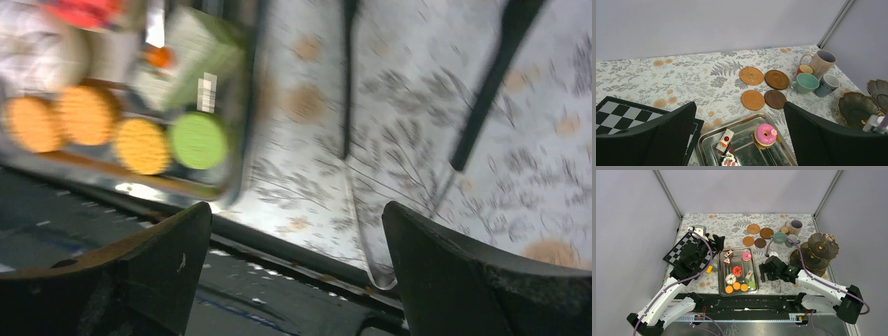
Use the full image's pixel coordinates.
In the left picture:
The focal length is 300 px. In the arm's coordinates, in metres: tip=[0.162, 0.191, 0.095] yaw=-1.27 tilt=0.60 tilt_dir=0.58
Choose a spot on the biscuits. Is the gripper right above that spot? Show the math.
Biscuits: at (87, 114)
Going straight down, the gripper lands at: (320, 160)
Error right in the image ≈ -0.185 m
Error up in the image ≈ 0.035 m
Image right, in the arm's axes = (cos(yaw), sin(yaw)) = (cos(-1.27), sin(-1.27)) = (0.296, -0.955)
Image up, in the arm's axes = (-sin(yaw), cos(yaw)) = (0.955, 0.296)
Move = error right × image right + error up × image up = -0.185 × (0.296, -0.955) + 0.035 × (0.955, 0.296) = (-0.021, 0.187) m
New position = tip + move = (0.162, 0.191) + (-0.021, 0.187) = (0.141, 0.378) m
Length of the move = √((-0.021)² + 0.187²) = 0.188 m
Lined up (within 0.02 m)? 0.188 ≥ 0.02, so no
